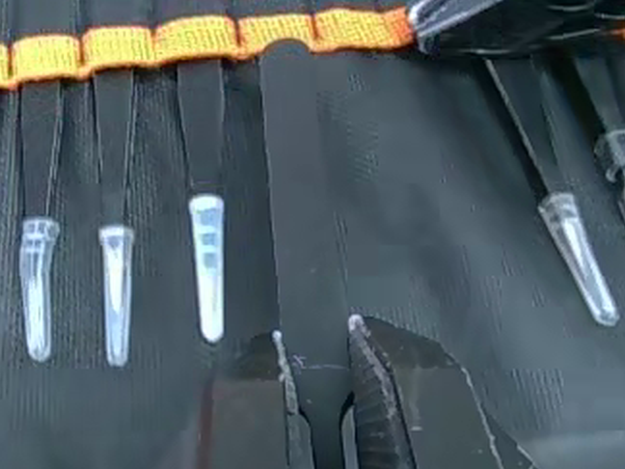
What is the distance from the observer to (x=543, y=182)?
0.529ft

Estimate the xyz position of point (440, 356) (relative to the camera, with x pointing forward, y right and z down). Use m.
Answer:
(0.081, 0.013, 0.013)

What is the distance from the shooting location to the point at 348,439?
0.293 ft

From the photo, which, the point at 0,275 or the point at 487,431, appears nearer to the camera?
the point at 487,431

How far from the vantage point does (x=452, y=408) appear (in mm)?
72

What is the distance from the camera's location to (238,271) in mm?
144

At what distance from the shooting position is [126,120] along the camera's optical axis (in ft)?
0.509

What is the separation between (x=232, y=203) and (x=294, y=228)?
0.122ft

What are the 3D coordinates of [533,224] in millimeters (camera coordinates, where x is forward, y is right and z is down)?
(156, 44, -2)

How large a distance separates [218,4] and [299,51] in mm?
27

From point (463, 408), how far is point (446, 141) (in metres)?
0.099

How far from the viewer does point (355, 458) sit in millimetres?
88

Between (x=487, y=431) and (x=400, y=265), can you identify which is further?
(x=400, y=265)

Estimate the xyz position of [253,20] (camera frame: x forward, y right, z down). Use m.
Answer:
(0.171, -0.013, -0.047)

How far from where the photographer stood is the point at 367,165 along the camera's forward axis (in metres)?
0.158

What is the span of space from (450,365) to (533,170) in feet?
0.309

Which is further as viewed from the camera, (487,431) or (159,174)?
(159,174)

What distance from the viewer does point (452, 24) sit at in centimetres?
16.3

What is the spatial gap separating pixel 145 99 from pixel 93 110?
0.011 meters

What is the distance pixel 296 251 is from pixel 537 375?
0.183 feet

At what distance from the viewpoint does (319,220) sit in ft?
0.381
